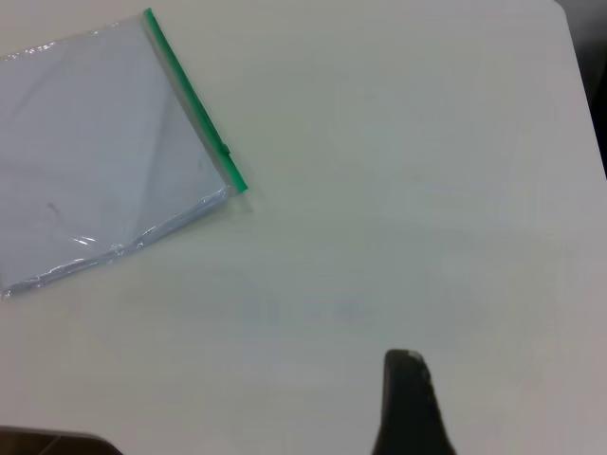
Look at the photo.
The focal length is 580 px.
Input: Give the depth of the bag near (105, 153) relative to the camera. [millimeters] Use a full sentence.
Output: The camera's distance to the bag near (105, 153) comes out to 581 mm.
Input: Give the depth of point (215, 337) relative to the camera. [millimeters] Use a full sentence.
Output: The camera's distance to point (215, 337) comes out to 484 mm.
Input: Give the depth of point (200, 330) relative to the camera. [millimeters] Use a full sentence.
Output: The camera's distance to point (200, 330) comes out to 487 mm.
Input: Give the depth of point (327, 67) relative to the camera. [millimeters] Use a full sentence.
Output: The camera's distance to point (327, 67) comes out to 639 mm.
Input: Give the depth of point (265, 288) relative to the camera. [millimeters] Use a full sentence.
Output: The camera's distance to point (265, 288) comes out to 506 mm.
Input: Give the depth of point (391, 42) relative to the camera. [millimeters] Use a full sentence.
Output: The camera's distance to point (391, 42) comes out to 659 mm.
Input: Camera-to-point (493, 278) range? [millimeters] Use a full sentence.
Output: The depth of point (493, 278) is 512 mm.
